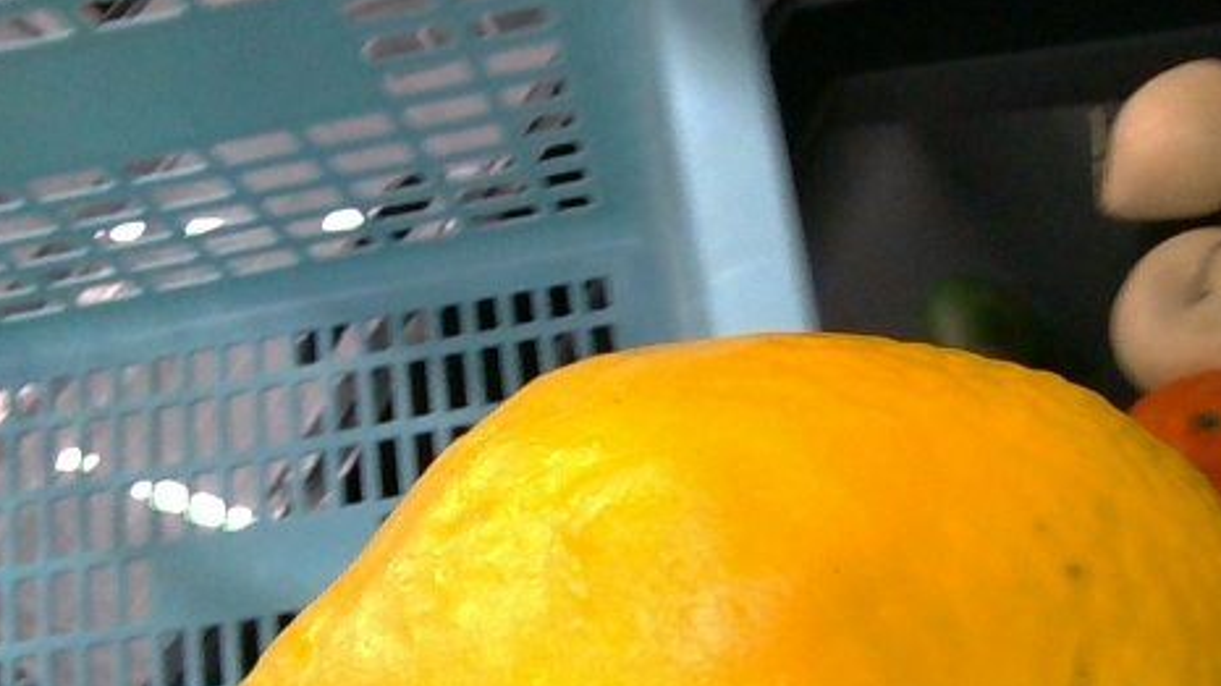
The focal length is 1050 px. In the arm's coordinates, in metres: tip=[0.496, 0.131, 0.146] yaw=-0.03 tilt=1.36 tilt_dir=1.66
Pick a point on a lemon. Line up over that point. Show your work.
Lemon: pixel (787, 682)
Spot straight below the gripper: (821, 651)
Gap right in the image ~ 0.013 m (measured in the arm's xy plane; from this camera angle, the point appears left of the landing spot)
Gap up in the image ~ -0.025 m
Image right, in the arm's axes = (cos(yaw), sin(yaw)) = (cos(-0.03), sin(-0.03)) = (1.000, -0.030)
Image up, in the arm's axes = (-sin(yaw), cos(yaw)) = (0.030, 1.000)
Move = gap right * image right + gap up * image up = 0.013 * (1.000, -0.030) + (-0.025) * (0.030, 1.000) = (0.012, -0.025) m
Target = tip + move = (0.496, 0.131) + (0.012, -0.025) = (0.508, 0.106) m
Distance to move = sqrt(0.012**2 + (-0.025)**2) = 0.028 m
Lined up already (within 0.02 m)? 0.028 >= 0.02, so no
